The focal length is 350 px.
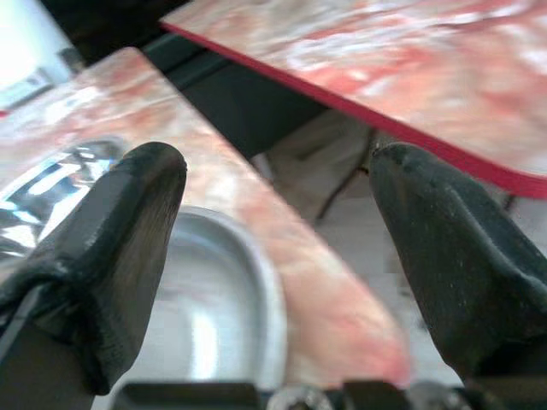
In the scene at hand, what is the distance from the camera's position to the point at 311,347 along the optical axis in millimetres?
161

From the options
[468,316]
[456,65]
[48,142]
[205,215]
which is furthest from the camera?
[48,142]

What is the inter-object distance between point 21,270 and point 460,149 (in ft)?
0.755

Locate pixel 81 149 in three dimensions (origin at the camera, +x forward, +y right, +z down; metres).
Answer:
(0.306, -0.171, -0.044)

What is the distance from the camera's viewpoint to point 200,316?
0.189 m

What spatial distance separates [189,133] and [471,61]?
26.1 cm

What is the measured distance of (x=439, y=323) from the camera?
0.231 ft

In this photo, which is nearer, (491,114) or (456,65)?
(491,114)

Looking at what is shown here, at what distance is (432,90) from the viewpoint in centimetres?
26.6

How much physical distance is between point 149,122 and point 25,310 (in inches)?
15.39

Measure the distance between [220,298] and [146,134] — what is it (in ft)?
0.875

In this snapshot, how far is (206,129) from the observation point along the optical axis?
347 millimetres

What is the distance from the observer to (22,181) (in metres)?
0.299

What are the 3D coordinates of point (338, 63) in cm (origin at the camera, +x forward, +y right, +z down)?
(34.5, 6.4, -13.6)

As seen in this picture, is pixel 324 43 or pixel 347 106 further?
pixel 324 43

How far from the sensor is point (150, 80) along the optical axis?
52.9 centimetres

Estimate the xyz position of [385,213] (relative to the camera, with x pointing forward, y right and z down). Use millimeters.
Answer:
(92, 30, 4)

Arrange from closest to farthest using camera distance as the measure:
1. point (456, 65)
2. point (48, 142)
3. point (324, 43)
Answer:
point (456, 65) < point (324, 43) < point (48, 142)

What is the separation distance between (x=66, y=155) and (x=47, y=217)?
0.057 meters

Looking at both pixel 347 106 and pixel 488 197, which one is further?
pixel 347 106

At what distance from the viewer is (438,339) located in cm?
7.1

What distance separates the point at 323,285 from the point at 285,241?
0.135 feet

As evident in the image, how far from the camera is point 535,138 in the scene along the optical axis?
20.4 centimetres
